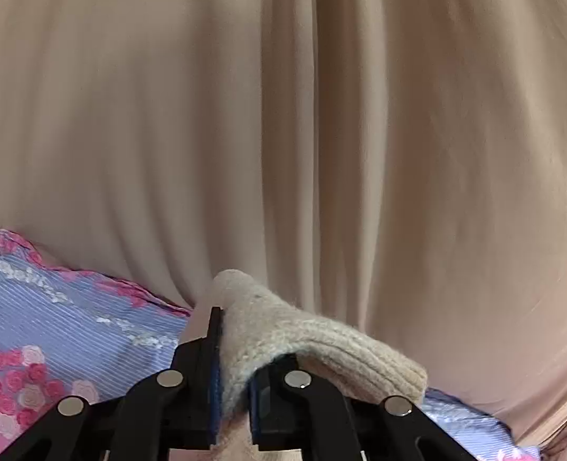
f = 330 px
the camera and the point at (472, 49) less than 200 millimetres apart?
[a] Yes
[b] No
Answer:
b
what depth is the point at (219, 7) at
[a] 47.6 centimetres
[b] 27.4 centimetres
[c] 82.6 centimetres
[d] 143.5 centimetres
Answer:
b
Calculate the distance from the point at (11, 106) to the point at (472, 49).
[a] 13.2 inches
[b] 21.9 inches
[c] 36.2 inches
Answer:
b
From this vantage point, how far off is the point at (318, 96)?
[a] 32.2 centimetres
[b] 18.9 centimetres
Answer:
a
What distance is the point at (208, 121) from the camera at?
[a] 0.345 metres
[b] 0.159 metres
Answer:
a
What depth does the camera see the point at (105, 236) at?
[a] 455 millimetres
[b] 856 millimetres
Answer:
a
